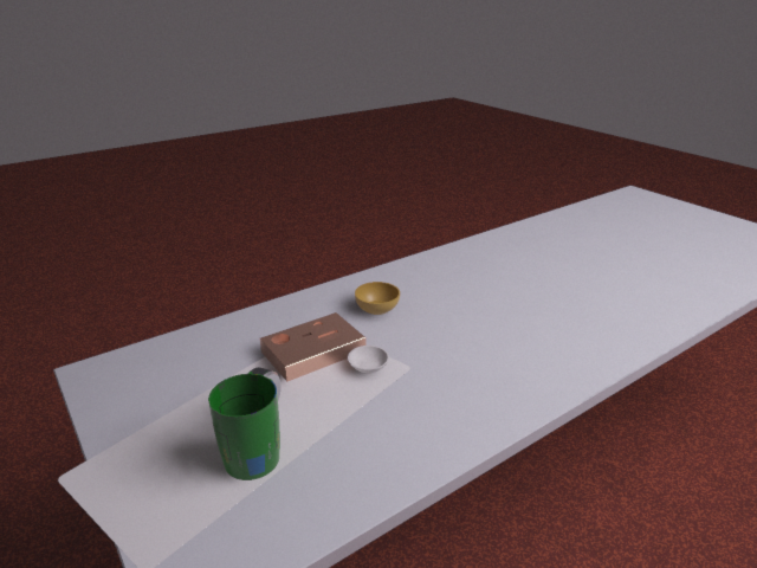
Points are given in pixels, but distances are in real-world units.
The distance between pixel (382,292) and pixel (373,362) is 9.5 inches.
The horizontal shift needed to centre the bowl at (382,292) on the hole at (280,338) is 9.7 inches.
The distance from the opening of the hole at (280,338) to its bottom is 0.7 inches.
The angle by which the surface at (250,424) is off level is 90°.
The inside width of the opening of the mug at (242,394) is 3.6 inches.
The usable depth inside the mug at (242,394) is 4.9 inches.
